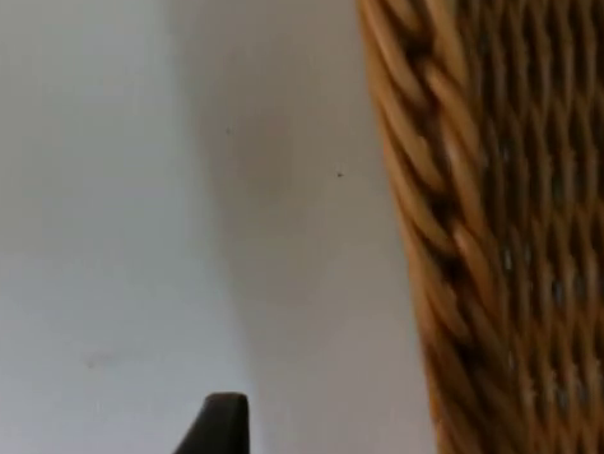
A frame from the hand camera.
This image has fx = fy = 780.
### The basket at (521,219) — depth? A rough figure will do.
0.19 m

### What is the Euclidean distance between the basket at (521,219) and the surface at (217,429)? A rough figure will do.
0.10 m

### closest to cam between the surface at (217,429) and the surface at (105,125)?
the surface at (217,429)

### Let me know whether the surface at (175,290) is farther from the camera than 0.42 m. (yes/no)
no

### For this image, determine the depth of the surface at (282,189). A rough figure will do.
0.19 m

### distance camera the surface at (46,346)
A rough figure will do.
0.18 m

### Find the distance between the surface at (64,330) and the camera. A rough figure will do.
0.18 m

